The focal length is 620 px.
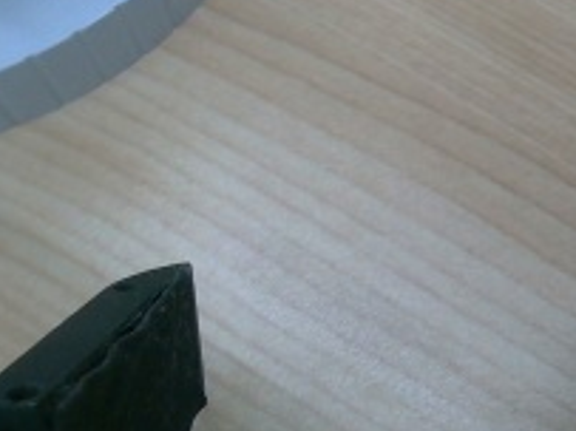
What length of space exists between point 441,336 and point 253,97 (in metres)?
0.067

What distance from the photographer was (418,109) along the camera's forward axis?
0.450 ft

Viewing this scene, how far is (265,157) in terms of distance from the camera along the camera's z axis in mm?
136

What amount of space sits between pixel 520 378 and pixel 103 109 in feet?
0.344

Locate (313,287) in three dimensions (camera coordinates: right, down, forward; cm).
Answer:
(0.5, 1.4, 12.3)

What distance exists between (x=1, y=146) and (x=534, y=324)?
11.7cm

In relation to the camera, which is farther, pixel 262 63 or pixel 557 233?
pixel 262 63

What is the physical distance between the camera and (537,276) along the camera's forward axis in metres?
0.118

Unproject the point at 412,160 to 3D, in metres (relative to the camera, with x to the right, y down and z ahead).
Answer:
(0.027, -0.012, 0.132)

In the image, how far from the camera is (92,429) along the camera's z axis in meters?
0.067

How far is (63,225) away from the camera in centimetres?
13.5

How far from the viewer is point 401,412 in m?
0.110

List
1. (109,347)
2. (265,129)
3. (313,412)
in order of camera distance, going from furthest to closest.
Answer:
1. (265,129)
2. (313,412)
3. (109,347)

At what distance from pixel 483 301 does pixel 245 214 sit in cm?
5.2

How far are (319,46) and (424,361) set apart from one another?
0.077 metres

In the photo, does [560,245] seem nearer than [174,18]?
Yes

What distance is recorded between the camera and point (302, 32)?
14.9cm

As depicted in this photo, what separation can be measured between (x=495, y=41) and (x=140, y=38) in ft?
0.264

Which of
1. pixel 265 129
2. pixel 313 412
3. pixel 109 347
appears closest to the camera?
pixel 109 347

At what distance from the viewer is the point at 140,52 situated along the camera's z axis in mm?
150

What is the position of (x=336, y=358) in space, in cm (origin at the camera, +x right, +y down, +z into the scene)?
(0.9, 2.7, 11.6)

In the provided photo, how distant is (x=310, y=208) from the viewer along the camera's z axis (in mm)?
130

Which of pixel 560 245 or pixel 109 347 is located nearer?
pixel 109 347
